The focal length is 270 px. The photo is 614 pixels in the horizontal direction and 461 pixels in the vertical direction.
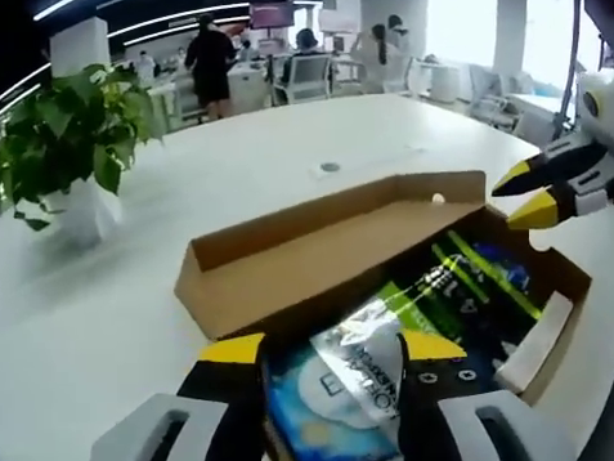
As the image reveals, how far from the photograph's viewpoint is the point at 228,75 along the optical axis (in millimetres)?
2492

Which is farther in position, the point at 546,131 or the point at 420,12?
the point at 420,12

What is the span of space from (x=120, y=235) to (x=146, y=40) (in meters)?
6.681

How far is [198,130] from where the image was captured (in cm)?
83.4

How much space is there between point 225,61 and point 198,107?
63.5 centimetres

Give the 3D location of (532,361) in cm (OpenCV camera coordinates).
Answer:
(16.3, 10.3, 13.2)

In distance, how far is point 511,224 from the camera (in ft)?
0.583

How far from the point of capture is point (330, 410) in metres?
0.162

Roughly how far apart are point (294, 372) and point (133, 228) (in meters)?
0.394

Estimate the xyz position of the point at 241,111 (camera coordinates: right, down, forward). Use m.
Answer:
(-0.760, -1.315, 2.778)

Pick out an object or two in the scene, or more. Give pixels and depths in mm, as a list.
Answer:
- white round table [106, 294]: 301 mm

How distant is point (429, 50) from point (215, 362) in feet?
19.489

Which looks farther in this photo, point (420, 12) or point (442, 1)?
point (420, 12)

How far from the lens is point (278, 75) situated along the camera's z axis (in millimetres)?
2714

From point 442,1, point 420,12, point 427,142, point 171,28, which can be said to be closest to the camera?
point 427,142

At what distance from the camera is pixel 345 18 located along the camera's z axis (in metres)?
2.892

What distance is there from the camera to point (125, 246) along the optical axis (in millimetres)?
380

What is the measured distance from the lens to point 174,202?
473 mm
